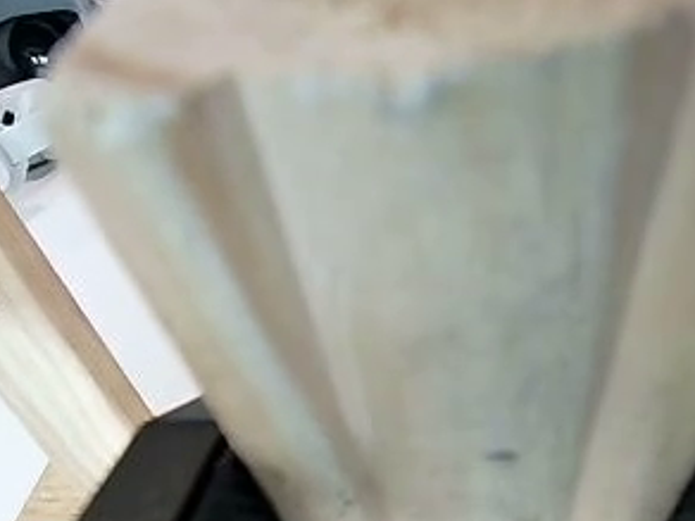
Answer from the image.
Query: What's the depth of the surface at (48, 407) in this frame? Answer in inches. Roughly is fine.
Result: 10
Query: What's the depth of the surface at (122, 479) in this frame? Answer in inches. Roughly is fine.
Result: 3
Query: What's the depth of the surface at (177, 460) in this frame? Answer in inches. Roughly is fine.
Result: 3
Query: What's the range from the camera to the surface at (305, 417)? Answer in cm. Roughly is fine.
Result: 6
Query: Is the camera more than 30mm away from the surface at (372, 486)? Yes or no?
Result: yes
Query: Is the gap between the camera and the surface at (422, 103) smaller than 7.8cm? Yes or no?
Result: yes
